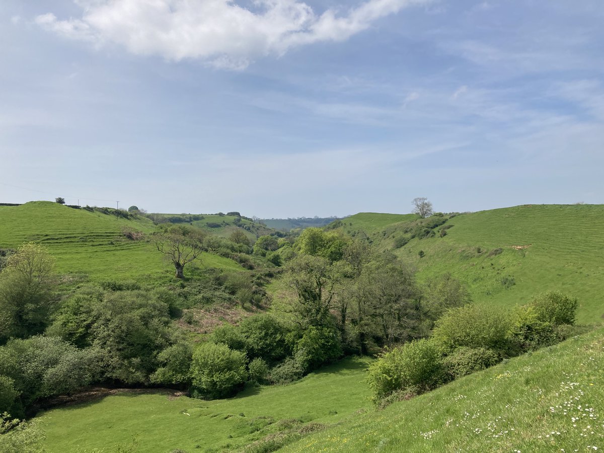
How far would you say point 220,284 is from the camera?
75812 millimetres

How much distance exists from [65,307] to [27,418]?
17.9 meters

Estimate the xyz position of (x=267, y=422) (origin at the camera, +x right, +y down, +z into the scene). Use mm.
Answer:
(-3096, 17308, 26219)

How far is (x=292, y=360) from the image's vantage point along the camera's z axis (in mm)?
47344

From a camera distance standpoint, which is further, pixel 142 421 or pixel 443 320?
pixel 443 320

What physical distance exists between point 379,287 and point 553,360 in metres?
37.4

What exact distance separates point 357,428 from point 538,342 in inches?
895

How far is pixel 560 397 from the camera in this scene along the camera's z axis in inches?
359

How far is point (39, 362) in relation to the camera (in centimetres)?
3412

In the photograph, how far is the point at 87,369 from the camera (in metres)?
37.1

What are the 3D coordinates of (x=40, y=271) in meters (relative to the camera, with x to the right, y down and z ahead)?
(-45.60, 7.84, 51.56)

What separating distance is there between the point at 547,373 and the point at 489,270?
3056 inches

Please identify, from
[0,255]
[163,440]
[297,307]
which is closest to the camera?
[163,440]

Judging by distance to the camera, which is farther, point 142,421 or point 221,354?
point 221,354

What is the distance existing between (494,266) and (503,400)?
265 ft

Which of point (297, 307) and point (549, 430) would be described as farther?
point (297, 307)

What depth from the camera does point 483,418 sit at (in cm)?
991

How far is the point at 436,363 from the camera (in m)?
23.3

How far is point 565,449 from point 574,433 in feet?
2.22

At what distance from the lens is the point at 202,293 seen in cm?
6775

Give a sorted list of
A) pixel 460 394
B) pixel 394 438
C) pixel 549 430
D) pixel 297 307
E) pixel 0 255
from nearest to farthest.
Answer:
pixel 549 430, pixel 394 438, pixel 460 394, pixel 297 307, pixel 0 255

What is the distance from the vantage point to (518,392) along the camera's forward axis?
11.0 metres

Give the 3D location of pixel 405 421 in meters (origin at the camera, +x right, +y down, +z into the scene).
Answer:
(4.71, 8.82, 13.44)
